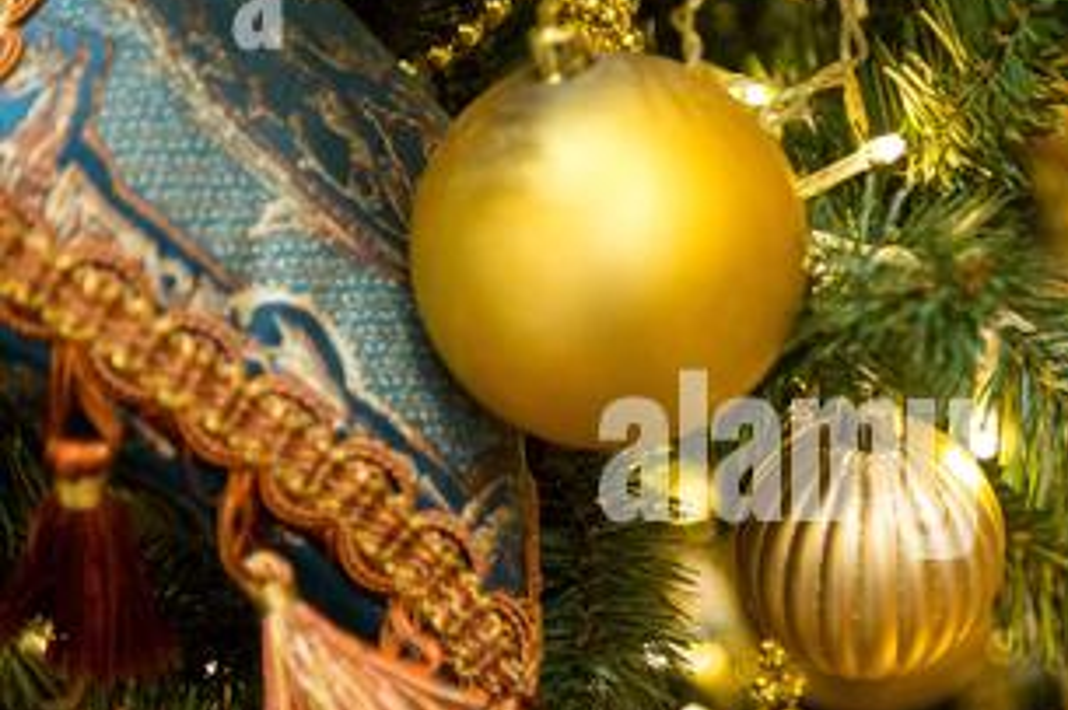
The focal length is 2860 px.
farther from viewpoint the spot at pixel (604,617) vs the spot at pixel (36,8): the spot at pixel (604,617)
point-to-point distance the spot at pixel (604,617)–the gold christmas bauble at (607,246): 13.4 cm
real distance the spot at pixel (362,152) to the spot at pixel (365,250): 2.2 cm
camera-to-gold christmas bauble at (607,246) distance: 53.0 cm
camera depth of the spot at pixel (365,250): 56.2 cm
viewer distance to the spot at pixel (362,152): 57.0 cm
